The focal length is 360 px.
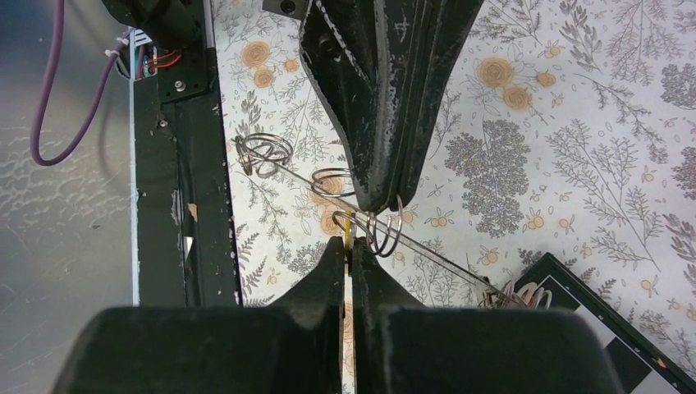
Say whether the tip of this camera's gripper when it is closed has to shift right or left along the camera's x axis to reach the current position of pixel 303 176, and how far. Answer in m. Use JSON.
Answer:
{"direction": "left", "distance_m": 0.055}

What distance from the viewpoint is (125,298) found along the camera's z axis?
0.410 metres

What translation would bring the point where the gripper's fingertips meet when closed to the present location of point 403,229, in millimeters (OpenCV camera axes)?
(57, 12, 233)

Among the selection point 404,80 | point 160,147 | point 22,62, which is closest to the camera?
point 404,80

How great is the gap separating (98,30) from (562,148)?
65.5 cm

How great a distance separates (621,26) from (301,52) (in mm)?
439

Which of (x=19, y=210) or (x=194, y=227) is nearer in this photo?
(x=194, y=227)

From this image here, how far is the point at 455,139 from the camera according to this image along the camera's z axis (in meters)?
0.397

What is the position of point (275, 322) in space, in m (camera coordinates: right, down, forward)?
(-0.007, 0.011, 0.033)

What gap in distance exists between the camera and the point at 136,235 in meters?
0.428

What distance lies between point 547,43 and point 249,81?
0.366m

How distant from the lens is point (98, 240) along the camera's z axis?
435mm

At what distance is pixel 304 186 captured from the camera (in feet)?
1.351

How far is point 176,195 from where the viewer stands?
43.2cm

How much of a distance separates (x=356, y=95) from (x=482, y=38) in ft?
1.212

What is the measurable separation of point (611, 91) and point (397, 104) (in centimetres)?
39.9

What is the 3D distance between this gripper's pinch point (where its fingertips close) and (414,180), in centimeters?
5.0

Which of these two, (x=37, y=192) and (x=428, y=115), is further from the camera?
(x=37, y=192)

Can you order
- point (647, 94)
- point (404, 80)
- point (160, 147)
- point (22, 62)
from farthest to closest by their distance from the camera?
point (22, 62) > point (160, 147) > point (647, 94) > point (404, 80)

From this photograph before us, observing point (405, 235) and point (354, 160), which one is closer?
point (354, 160)

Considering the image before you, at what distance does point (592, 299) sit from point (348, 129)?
310 mm

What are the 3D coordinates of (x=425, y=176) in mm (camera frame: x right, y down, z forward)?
(82, -27, 392)

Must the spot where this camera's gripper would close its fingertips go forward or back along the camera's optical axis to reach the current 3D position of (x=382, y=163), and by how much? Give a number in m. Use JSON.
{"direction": "back", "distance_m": 0.043}

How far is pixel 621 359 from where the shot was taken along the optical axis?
0.302 metres

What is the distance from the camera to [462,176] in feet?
1.264

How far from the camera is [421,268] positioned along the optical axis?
36.8cm

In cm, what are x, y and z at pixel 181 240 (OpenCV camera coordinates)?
(-20.0, 4.6, 41.7)
